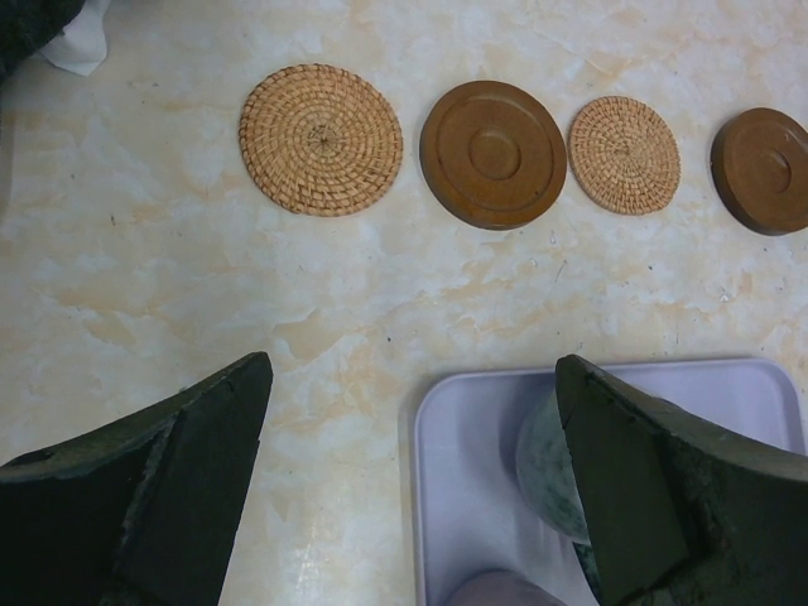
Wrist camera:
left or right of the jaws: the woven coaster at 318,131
Left.
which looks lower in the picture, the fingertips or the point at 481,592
The point at 481,592.
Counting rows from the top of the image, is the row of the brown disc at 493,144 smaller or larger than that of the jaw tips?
Smaller.
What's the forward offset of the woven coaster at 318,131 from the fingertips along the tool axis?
21.3 centimetres.
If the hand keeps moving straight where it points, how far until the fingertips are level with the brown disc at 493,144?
23.2 centimetres.
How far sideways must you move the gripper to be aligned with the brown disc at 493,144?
5.6 centimetres right.
